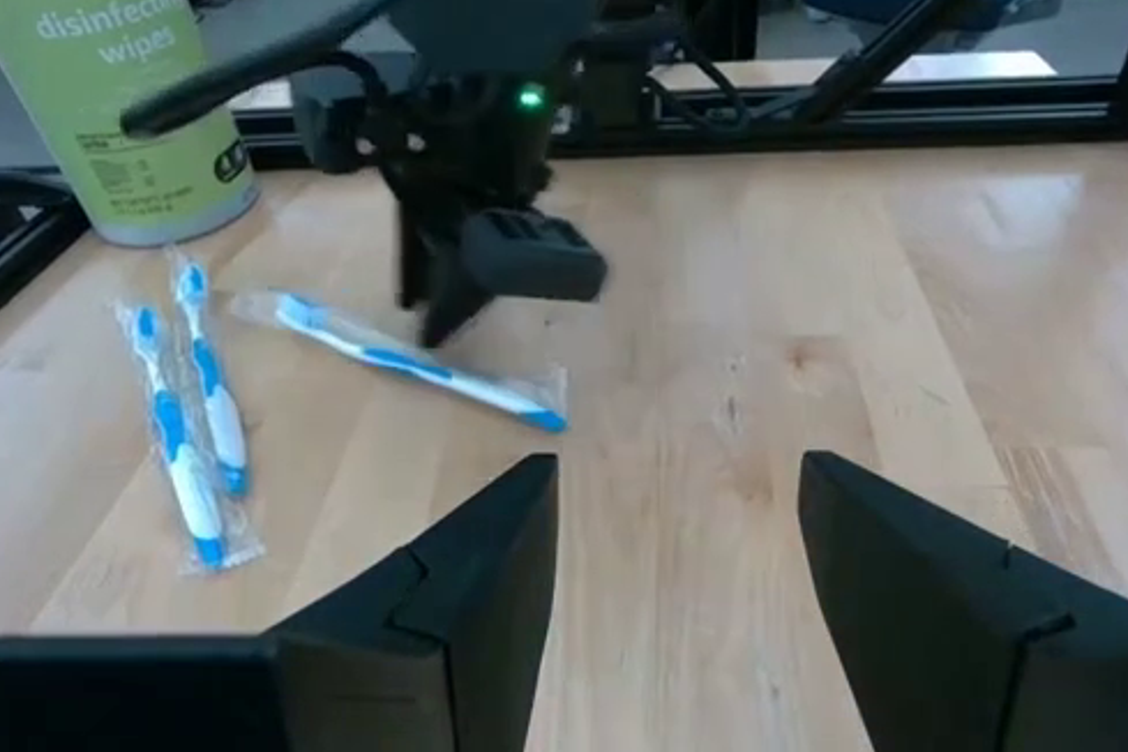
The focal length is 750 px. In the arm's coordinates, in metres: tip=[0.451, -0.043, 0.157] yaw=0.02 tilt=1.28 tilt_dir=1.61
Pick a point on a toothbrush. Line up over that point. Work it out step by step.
Toothbrush: pixel (301, 314)
Where the gripper would land: below the image
Gap right in the image: about -0.187 m
Gap up in the image: about 0.262 m
Image right, in the arm's axes = (cos(yaw), sin(yaw)) = (cos(0.02), sin(0.02)) = (1.000, 0.020)
Image up, in the arm's axes = (-sin(yaw), cos(yaw)) = (-0.020, 1.000)
Move = gap right * image right + gap up * image up = -0.187 * (1.000, 0.020) + 0.262 * (-0.020, 1.000) = (-0.192, 0.258) m
New position = tip + move = (0.451, -0.043) + (-0.192, 0.258) = (0.259, 0.215) m
Distance to move = sqrt((-0.192)^2 + 0.258^2) = 0.322 m
Lined up to begin with (within 0.02 m)? 0.322 >= 0.02, so no
